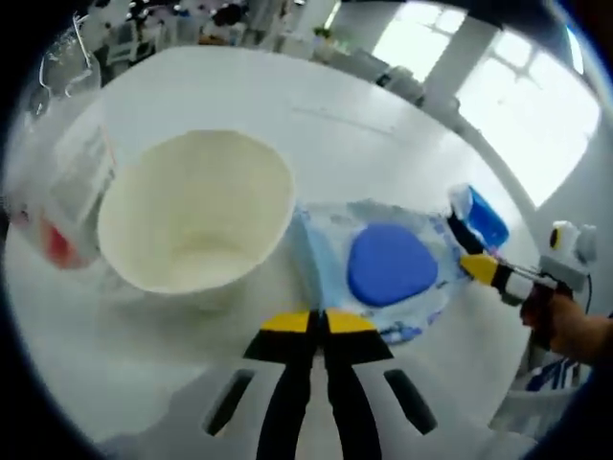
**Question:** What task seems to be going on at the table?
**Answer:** Two grippers seem to be handling a soft packet with a blue lid next to an open white container.

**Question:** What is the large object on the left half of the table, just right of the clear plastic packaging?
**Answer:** An open, empty white tub or cup

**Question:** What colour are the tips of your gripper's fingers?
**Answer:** Yellow

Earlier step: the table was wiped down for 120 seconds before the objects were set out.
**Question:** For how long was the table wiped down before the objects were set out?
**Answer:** The table was wiped down for 120 seconds.

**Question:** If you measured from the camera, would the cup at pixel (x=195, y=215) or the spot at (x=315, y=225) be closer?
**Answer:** cup at pixel (x=195, y=215)

